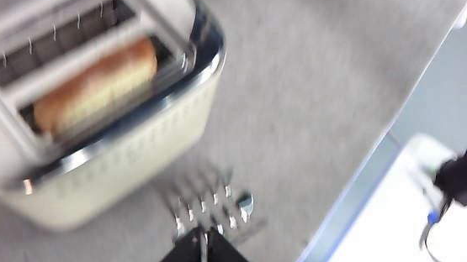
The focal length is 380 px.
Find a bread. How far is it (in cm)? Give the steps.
Position in the image: (103, 84)
Endpoints: (39, 126), (154, 51)
Span in the image = √((154 - 39)² + (126 - 51)²) = 137 px
Physical span ≈ 11.4 cm
Distance from the camera = focal length × physical span / span in the image = 380 × 11.4 / 137 = 31.6 cm
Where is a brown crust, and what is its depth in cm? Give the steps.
Position in the image: (50, 107)
Endpoints: (36, 123), (153, 47)
Span in the image = √((153 - 36)² + (123 - 47)²) = 140 px
Physical span ≈ 11.6 cm
Distance from the camera = focal length × physical span / span in the image = 380 × 11.6 / 140 = 31.5 cm
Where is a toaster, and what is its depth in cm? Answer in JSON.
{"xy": [17, 65], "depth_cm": 32.4}
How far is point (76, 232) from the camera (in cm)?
45.4
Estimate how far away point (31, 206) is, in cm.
32.7
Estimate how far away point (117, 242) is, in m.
0.454
